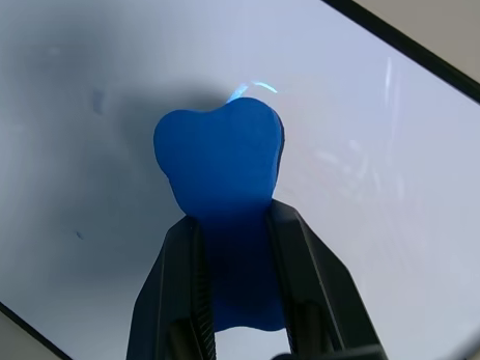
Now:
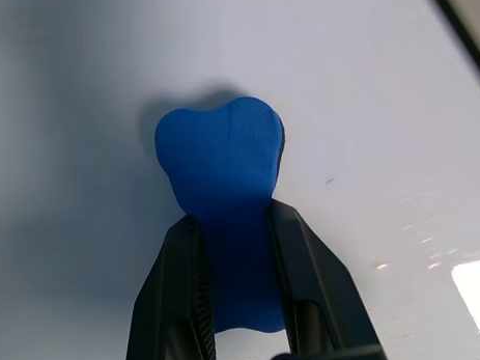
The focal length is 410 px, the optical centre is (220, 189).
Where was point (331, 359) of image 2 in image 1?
on the gripper
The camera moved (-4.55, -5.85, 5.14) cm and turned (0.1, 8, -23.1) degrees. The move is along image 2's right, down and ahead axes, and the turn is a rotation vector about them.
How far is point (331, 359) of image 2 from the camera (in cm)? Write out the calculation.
Same point in image 1: it moves with the camera, so can't triangulate
Depth ≈ 7.0 cm
